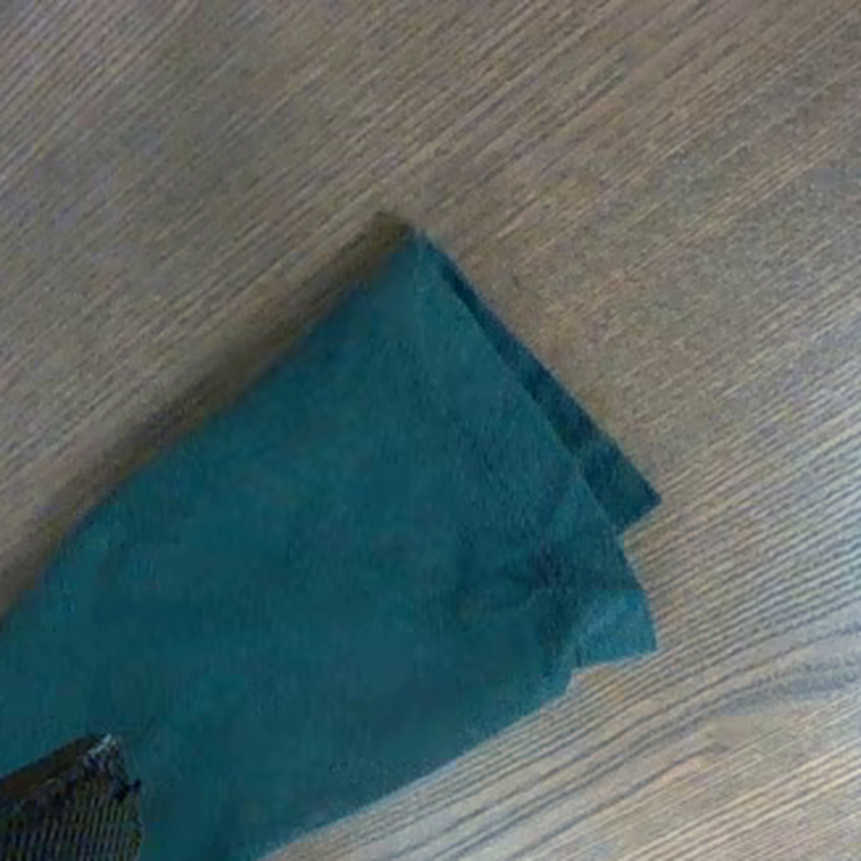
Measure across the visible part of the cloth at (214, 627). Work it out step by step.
Physical size ~ 13.2 cm
Edge pixels: (107, 501), (364, 804)
Size in the image = sqrt((364 - 107)**2 + (804 - 501)**2) = 397 px
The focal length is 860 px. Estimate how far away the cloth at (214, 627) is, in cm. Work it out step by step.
Distance = focal length * physical size / size in the image = 860 * 13.2 / 397 = 28.6 cm
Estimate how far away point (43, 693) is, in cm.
29.7
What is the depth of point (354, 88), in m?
0.248
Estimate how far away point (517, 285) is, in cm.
25.1
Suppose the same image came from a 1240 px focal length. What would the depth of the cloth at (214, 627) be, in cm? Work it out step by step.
Distance = focal length * physical size / size in the image = 1240 * 13.2 / 397 = 41.2 cm
